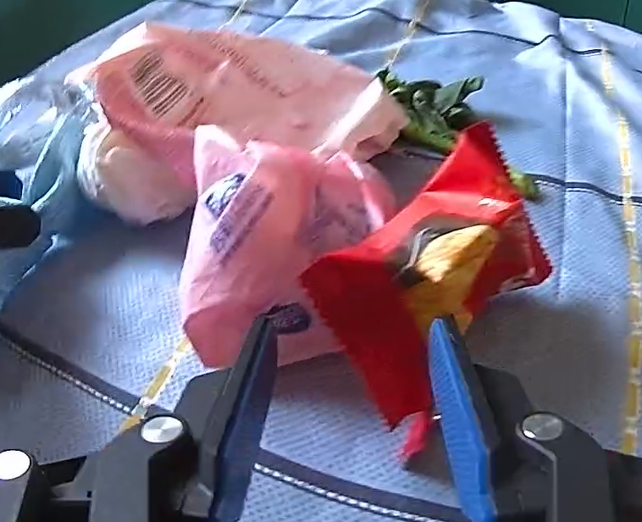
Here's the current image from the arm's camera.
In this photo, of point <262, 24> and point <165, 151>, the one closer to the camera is point <165, 151>.
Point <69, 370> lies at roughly 176 millimeters from the camera.
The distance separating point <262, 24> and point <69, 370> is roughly 319 millimeters.
